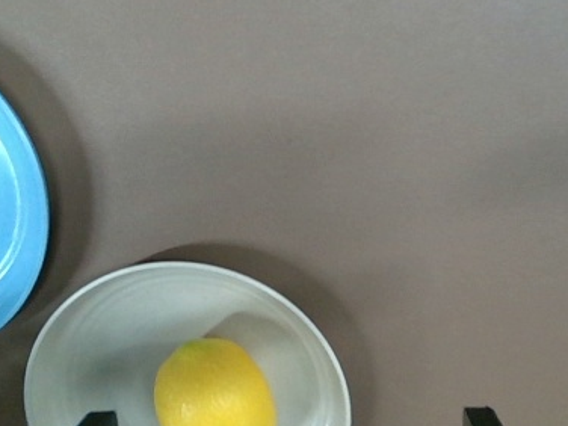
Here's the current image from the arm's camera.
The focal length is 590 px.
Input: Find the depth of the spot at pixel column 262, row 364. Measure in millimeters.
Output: 357 millimeters.
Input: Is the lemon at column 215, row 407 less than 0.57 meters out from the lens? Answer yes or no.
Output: Yes.
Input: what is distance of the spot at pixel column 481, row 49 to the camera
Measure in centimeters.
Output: 30.5 centimeters.
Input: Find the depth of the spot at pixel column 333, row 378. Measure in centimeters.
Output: 34.3 centimeters.
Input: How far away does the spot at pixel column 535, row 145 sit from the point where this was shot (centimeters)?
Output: 31.6 centimeters.
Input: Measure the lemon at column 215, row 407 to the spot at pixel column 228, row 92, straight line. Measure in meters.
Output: 0.168 meters.
